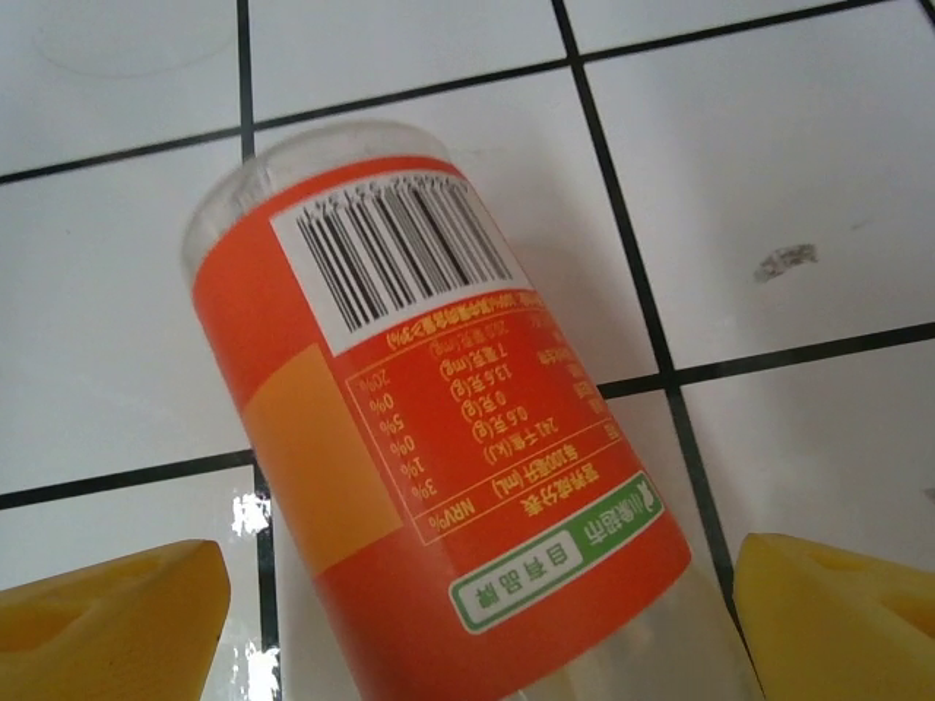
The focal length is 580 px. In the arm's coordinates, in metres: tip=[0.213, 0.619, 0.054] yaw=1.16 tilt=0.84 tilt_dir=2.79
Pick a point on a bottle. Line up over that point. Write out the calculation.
Bottle: pixel (494, 551)
Where the gripper would land: (479, 569)
Gap right in the image ≈ 0.004 m
Gap up in the image ≈ 0.002 m
Image right, in the arm's axes = (cos(yaw), sin(yaw)) = (cos(1.16), sin(1.16)) = (0.399, 0.917)
Image up, in the arm's axes = (-sin(yaw), cos(yaw)) = (-0.917, 0.399)
Move = gap right × image right + gap up × image up = 0.004 × (0.399, 0.917) + 0.002 × (-0.917, 0.399) = (0.000, 0.004) m
Target = tip + move = (0.213, 0.619) + (0.000, 0.004) = (0.213, 0.623) m
Length of the move = √(0.000² + 0.004²) = 0.004 m
Lined up already (within 0.02 m)? 0.004 < 0.02, so yes
